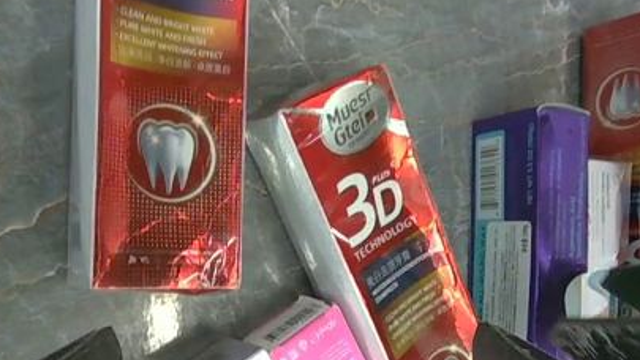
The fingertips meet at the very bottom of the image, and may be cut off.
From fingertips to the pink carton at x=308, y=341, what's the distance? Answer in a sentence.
Measured at the fingertips, my distance to the pink carton is 11 cm.
